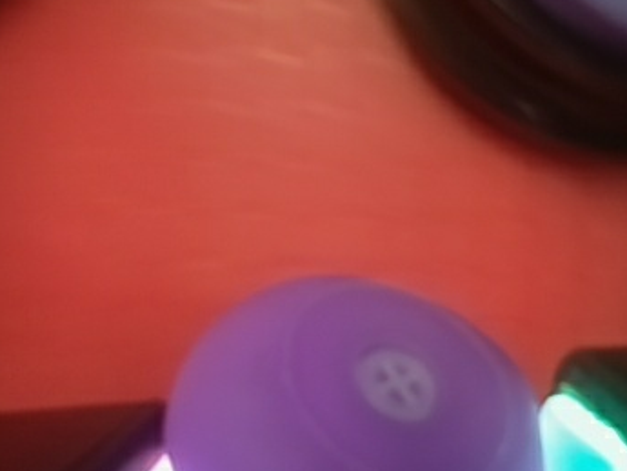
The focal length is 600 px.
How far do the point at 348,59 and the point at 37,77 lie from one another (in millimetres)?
57

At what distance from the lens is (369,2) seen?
0.102 metres

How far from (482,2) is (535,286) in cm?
4.7

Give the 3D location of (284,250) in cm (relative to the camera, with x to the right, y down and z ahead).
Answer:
(-0.5, 0.3, 10.4)

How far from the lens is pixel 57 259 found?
110 millimetres

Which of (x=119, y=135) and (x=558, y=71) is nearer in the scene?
(x=558, y=71)

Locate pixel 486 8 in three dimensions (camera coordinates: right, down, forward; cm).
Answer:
(2.4, -3.2, 8.0)

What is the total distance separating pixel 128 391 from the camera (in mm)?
109

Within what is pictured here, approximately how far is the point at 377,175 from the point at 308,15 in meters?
0.030

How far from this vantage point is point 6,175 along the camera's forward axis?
0.368 feet

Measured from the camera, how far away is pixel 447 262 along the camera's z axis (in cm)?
10.0

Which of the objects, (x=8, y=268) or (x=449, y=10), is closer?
(x=449, y=10)

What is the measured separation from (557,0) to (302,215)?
2.06 inches

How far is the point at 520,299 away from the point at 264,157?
0.050m

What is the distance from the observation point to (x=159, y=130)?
0.352 ft

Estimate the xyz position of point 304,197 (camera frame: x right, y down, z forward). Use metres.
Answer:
(-0.002, -0.007, 0.104)

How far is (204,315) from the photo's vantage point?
0.349ft

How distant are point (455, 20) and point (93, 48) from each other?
64 mm

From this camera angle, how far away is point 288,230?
4.10 inches

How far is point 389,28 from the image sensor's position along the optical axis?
101 mm
